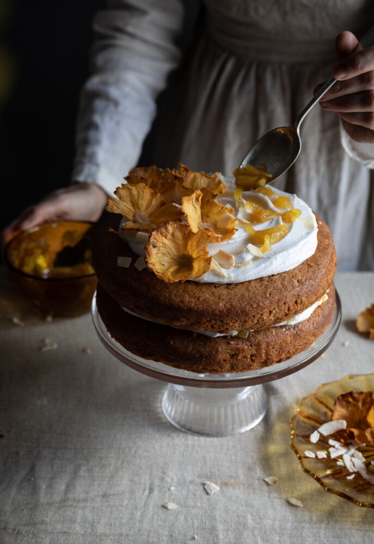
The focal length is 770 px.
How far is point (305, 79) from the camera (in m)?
0.886
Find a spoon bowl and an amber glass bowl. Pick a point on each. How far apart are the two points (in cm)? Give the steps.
Spoon bowl: at (275, 151), depth ≈ 69.0 cm
Amber glass bowl: at (62, 272), depth ≈ 79.9 cm
Offset in the image plane ≈ 23.6 cm
Depth offset = 79.9 − 69.0 = 10.9 cm
Distance = √(offset in the image plane² + depth offset²) = √(23.6² + 10.9²) = 26.0 cm
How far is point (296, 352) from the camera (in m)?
0.625
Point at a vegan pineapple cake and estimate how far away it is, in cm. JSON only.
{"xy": [212, 270], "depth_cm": 58.8}
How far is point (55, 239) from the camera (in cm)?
81.7
